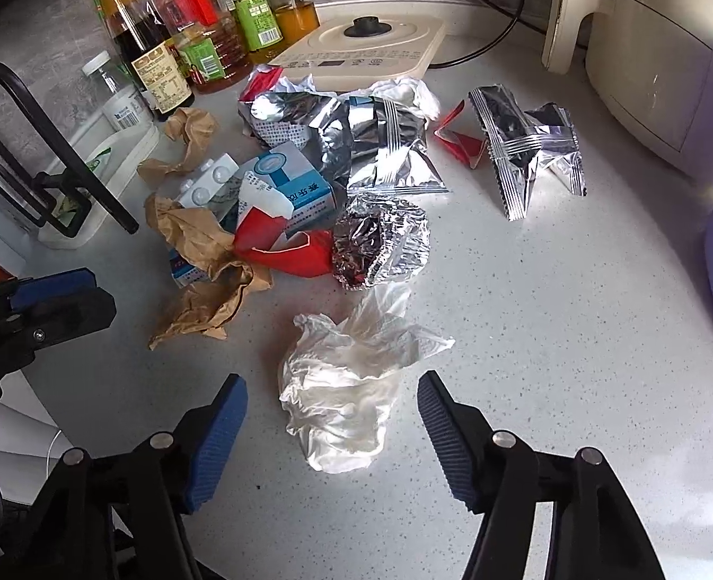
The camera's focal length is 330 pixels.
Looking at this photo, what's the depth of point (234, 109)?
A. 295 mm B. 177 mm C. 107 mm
A. 295 mm
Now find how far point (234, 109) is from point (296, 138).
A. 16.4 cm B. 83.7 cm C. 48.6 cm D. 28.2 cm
A. 16.4 cm
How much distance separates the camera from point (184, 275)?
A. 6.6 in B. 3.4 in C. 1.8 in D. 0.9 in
A. 6.6 in
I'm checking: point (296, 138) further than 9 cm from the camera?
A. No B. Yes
B. Yes
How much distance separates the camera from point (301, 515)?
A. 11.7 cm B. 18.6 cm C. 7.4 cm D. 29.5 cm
A. 11.7 cm
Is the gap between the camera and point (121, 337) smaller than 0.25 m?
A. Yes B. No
A. Yes
